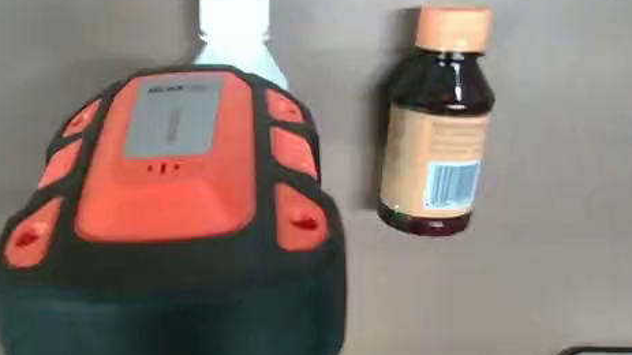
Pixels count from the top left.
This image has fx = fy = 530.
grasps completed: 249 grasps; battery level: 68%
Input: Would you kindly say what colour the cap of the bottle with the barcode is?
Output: The cap is orange.
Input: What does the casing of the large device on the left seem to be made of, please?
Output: The casing seems to be made of plastic.
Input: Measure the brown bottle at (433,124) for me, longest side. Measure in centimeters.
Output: Probably 9.7 centimetres.
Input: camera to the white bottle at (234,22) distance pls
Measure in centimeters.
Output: Depth: 20.9 centimetres.
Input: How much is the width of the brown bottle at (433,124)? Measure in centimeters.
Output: 4.1 centimetres
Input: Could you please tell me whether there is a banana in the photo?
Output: No, there is no banana in the photo.
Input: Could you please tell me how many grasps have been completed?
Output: 249 grasps have been completed.
